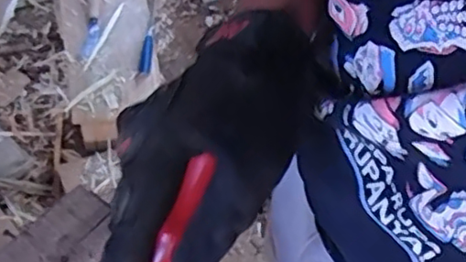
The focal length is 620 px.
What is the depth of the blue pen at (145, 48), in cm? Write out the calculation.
Edge pixels: (151, 26), (143, 75)
Actual size across the line of sight: about 10.7 cm
Size in the image = sqrt((151 - 143)^2 + (75 - 26)^2) = 50 px
Depth = focal length * actual size / size in the image = 620 * 10.7 / 50 = 132.7 cm
